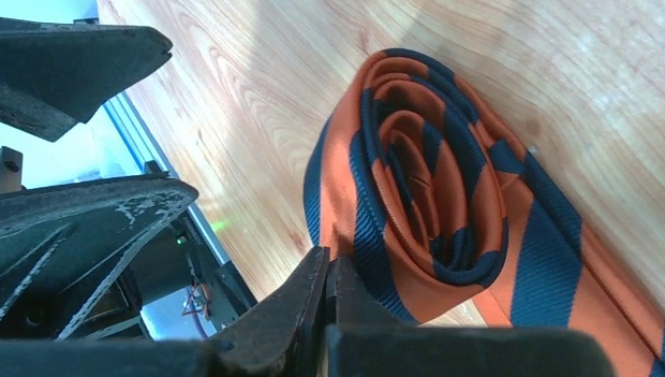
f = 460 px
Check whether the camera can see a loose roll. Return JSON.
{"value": true}
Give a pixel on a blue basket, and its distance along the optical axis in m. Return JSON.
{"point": null, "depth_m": null}
